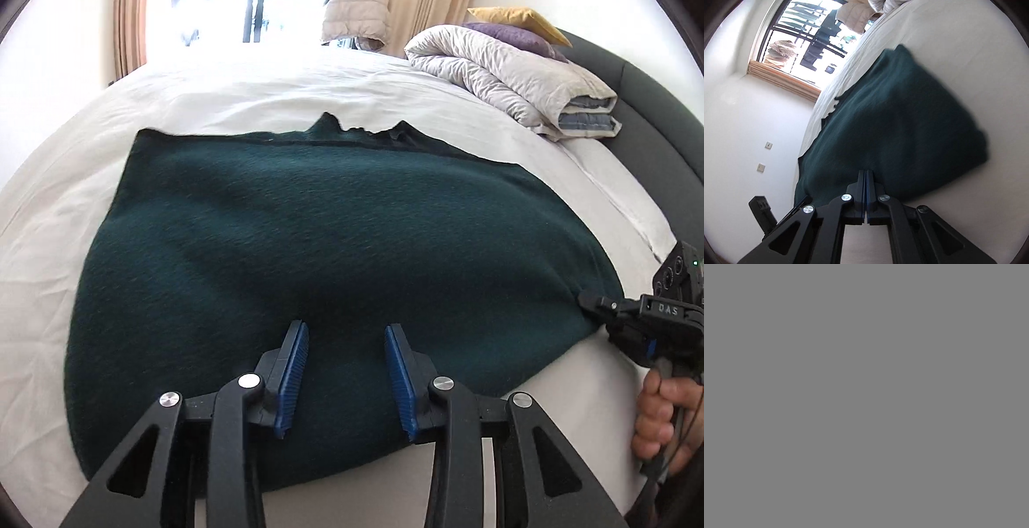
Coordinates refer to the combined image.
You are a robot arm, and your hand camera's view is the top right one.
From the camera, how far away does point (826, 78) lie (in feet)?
10.470

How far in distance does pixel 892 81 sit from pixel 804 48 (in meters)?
3.715

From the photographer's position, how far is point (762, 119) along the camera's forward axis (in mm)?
1333

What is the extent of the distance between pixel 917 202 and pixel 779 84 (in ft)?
8.944

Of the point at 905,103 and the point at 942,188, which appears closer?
the point at 942,188

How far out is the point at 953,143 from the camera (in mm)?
80

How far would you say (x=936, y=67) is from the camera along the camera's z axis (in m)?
0.107

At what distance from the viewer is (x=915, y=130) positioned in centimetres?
10.9

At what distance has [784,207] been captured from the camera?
0.959 m

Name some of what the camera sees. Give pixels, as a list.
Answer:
- window (809, 40)

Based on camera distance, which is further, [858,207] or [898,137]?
[898,137]

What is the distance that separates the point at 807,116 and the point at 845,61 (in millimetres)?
1477

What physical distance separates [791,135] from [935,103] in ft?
6.161

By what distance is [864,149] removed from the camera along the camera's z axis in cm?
15.0

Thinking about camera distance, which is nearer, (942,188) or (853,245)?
(942,188)

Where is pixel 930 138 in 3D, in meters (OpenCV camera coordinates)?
(0.053, -0.001, 0.095)

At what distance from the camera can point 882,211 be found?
2.72 inches

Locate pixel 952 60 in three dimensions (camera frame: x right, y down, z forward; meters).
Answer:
(0.092, -0.086, 0.091)
